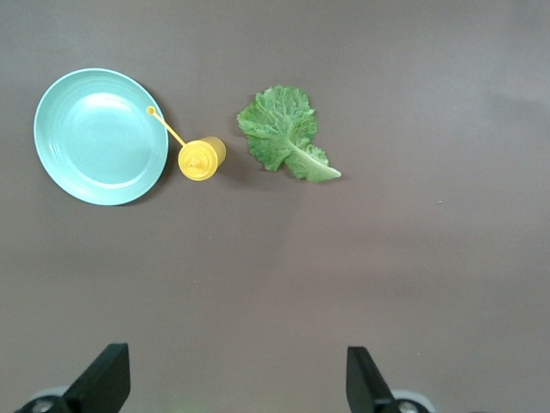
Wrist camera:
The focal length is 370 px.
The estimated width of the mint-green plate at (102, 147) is 0.19 m.
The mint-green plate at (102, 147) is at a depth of 0.57 m.
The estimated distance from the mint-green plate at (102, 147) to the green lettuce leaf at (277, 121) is 0.27 m.
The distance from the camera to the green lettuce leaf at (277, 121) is 0.55 m.
